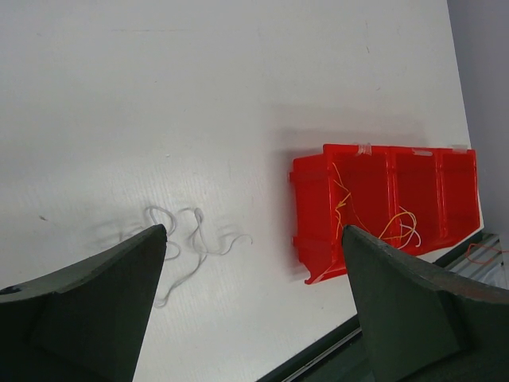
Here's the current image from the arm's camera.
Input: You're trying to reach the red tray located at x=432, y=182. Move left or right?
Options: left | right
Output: right
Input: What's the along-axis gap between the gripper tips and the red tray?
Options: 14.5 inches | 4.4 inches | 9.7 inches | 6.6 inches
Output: 9.7 inches
